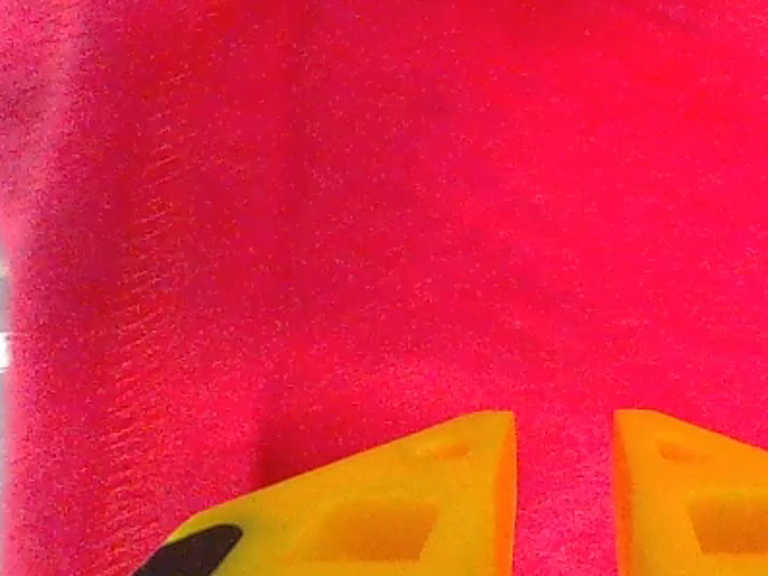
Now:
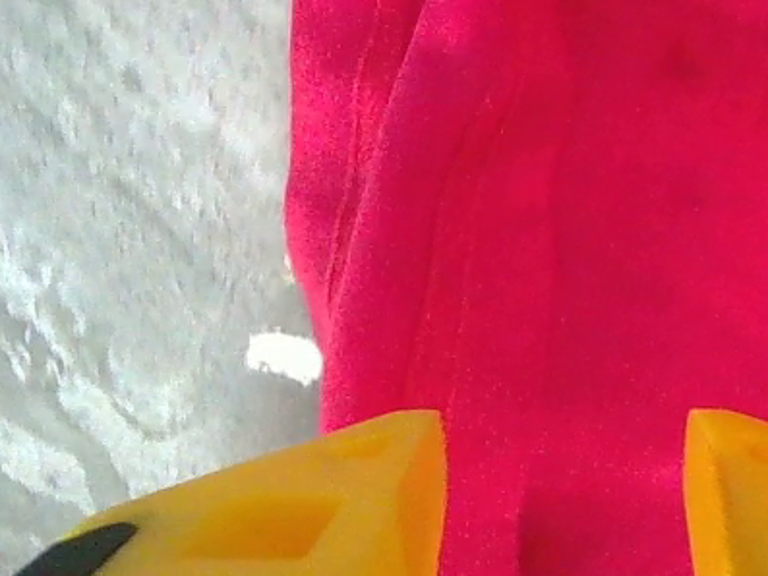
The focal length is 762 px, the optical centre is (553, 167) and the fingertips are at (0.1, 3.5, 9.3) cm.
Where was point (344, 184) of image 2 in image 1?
[30, 83]
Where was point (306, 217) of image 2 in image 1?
out of view
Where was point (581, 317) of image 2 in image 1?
[321, 230]
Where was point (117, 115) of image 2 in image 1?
out of view
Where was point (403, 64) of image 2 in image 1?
out of view
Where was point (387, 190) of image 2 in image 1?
[87, 82]
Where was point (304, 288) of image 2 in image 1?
out of view
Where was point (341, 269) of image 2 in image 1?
[32, 179]
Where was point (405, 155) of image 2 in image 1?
[109, 42]
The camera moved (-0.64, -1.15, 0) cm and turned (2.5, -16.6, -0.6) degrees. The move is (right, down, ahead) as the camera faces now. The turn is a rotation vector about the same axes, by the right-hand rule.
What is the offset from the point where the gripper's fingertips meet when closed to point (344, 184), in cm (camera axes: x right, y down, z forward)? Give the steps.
Match in image 1: (30, 83)
Lens distortion: small
With the camera's turn undone = (30, 83) rotated by (-2.5, 16.6, 0.6) degrees = (309, 122)
Disparity in y = 122 - 184 = -62 px
Pixels from centre = 122 - 167 = -45 px
Depth = (focal length * move down - pixels from centre * move ahead) / disparity = (762 * (-1.15) - (-45) * 0) / (-62) = (-876.3 - 0) / (-62) = -876.3 / (-62) = 14.1 cm
Right of the camera = (x - centre x) * depth / focal length = (344 - 553) * 14.1 / 762 = -3.9 cm
Down from the camera = (y - centre y) * depth / focal length = (184 - 167) * 14.1 / 762 = 0.3 cm
From the fingertips = (right, down, depth) - fingertips = (-3.9, 0.3, 14.1) - (0.1, 3.5, 9.3) = (-4.0, -3.2, 4.8) cm
Is that point where the fingertips would close? no
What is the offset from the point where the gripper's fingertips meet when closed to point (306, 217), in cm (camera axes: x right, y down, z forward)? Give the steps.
Match in image 1: out of view, so can't triangulate
Depth by eye: about 14.0 cm
Right of the camera = (x - centre x) * depth / focal length = (306 - 553) * 14.0 / 762 = -4.5 cm
Down from the camera = (y - centre y) * depth / focal length = (217 - 167) * 14.0 / 762 = 0.9 cm
From the fingertips = (right, down, depth) - fingertips = (-4.5, 0.9, 14.0) - (0.1, 3.5, 9.3) = (-4.6, -2.6, 4.7) cm
Is that point where the fingertips would close? no
